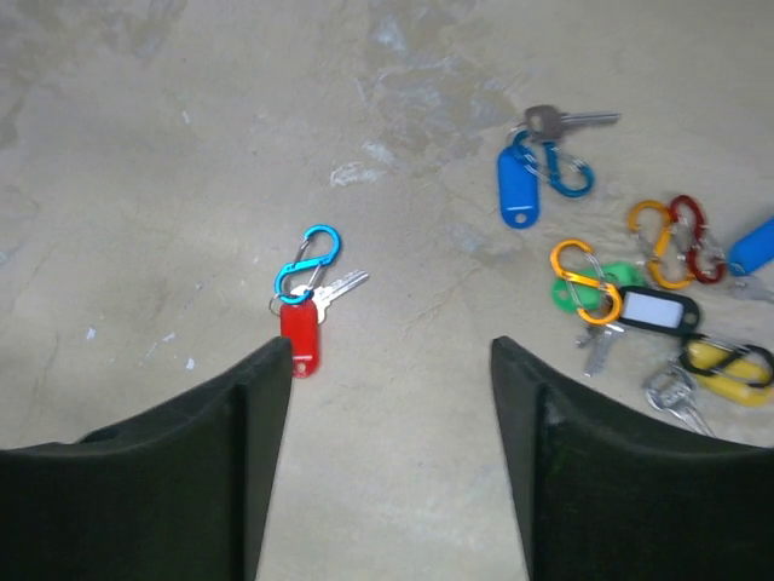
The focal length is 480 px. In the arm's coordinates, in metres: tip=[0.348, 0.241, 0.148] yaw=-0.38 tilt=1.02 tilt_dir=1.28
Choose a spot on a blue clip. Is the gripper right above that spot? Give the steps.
Blue clip: pixel (318, 263)
Spot straight below the gripper: (423, 350)
Error right in the picture ≈ -0.061 m
Error up in the picture ≈ 0.051 m
Picture right, in the arm's axes = (cos(yaw), sin(yaw)) = (cos(-0.38), sin(-0.38)) = (0.929, -0.371)
Picture up, in the arm's axes = (-sin(yaw), cos(yaw)) = (0.371, 0.929)
Move = error right × picture right + error up × picture up = -0.061 × (0.929, -0.371) + 0.051 × (0.371, 0.929) = (-0.038, 0.070) m
Target = tip + move = (0.348, 0.241) + (-0.038, 0.070) = (0.310, 0.311) m
Distance to move = √((-0.038)² + 0.070²) = 0.080 m
Lined up (within 0.02 m)? 0.080 ≥ 0.02, so no
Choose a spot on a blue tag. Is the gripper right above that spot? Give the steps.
Blue tag: pixel (517, 182)
Spot straight below the gripper: (423, 350)
Error right in the picture ≈ 0.055 m
Error up in the picture ≈ 0.095 m
Picture right, in the arm's axes = (cos(yaw), sin(yaw)) = (cos(-0.38), sin(-0.38)) = (0.929, -0.371)
Picture up, in the arm's axes = (-sin(yaw), cos(yaw)) = (0.371, 0.929)
Move = error right × picture right + error up × picture up = 0.055 × (0.929, -0.371) + 0.095 × (0.371, 0.929) = (0.086, 0.068) m
Target = tip + move = (0.348, 0.241) + (0.086, 0.068) = (0.434, 0.309) m
Distance to move = √(0.086² + 0.068²) = 0.110 m
Lined up (within 0.02 m)? 0.110 ≥ 0.02, so no
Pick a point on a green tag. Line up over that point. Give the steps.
Green tag: pixel (619, 272)
Spot straight below the gripper: (423, 350)
Error right in the picture ≈ 0.109 m
Error up in the picture ≈ 0.042 m
Picture right, in the arm's axes = (cos(yaw), sin(yaw)) = (cos(-0.38), sin(-0.38)) = (0.929, -0.371)
Picture up, in the arm's axes = (-sin(yaw), cos(yaw)) = (0.371, 0.929)
Move = error right × picture right + error up × picture up = 0.109 × (0.929, -0.371) + 0.042 × (0.371, 0.929) = (0.117, -0.001) m
Target = tip + move = (0.348, 0.241) + (0.117, -0.001) = (0.465, 0.240) m
Distance to move = √(0.117² + (-0.001)²) = 0.117 m
Lined up to begin with (within 0.02 m)? 0.117 ≥ 0.02, so no
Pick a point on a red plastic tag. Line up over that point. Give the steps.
Red plastic tag: pixel (299, 326)
Spot straight below the gripper: (423, 350)
Error right in the picture ≈ -0.072 m
Error up in the picture ≈ 0.014 m
Picture right, in the arm's axes = (cos(yaw), sin(yaw)) = (cos(-0.38), sin(-0.38)) = (0.929, -0.371)
Picture up, in the arm's axes = (-sin(yaw), cos(yaw)) = (0.371, 0.929)
Move = error right × picture right + error up × picture up = -0.072 × (0.929, -0.371) + 0.014 × (0.371, 0.929) = (-0.062, 0.040) m
Target = tip + move = (0.348, 0.241) + (-0.062, 0.040) = (0.286, 0.281) m
Distance to move = √((-0.062)² + 0.040²) = 0.074 m
Lined up to begin with (within 0.02 m)? 0.074 ≥ 0.02, so no
